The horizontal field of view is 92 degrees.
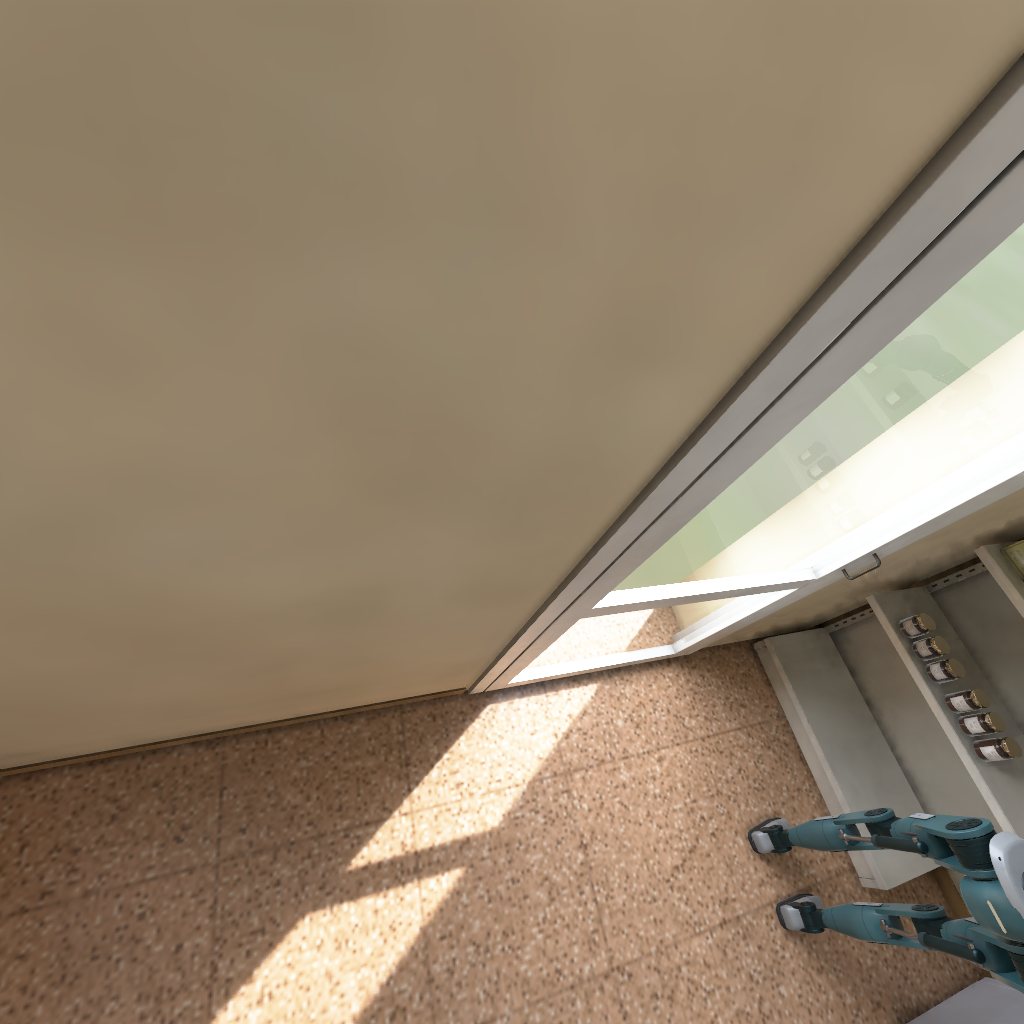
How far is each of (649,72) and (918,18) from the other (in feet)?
0.586

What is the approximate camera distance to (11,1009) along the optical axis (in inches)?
50.44

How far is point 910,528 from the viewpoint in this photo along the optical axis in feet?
4.274

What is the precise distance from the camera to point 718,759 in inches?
84.13

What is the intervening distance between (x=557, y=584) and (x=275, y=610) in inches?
22.73

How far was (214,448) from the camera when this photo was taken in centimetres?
51.0

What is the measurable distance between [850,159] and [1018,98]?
107 mm

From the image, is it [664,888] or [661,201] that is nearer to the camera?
[661,201]

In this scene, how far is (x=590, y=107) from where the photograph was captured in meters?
0.319

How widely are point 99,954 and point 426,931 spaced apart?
0.905 meters

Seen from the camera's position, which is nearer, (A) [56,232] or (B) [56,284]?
(A) [56,232]

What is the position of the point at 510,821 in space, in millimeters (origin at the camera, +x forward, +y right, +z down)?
(1805, -5, 1133)

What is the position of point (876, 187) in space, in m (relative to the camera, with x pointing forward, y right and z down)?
(0.415, 0.307, -0.273)

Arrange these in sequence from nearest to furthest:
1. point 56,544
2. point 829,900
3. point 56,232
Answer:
point 56,232 < point 56,544 < point 829,900

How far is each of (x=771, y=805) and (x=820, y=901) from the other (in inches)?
13.09

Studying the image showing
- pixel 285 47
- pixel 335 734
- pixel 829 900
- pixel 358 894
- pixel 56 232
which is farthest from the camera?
pixel 829 900

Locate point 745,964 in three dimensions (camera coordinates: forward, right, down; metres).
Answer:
(1.770, 0.838, 1.624)

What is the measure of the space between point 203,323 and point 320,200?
14.2 centimetres

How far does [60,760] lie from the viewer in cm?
150.6

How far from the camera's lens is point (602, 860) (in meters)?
1.819

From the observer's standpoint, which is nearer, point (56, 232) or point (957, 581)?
point (56, 232)

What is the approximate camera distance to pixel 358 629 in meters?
1.086

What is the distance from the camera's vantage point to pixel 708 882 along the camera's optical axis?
1.876m
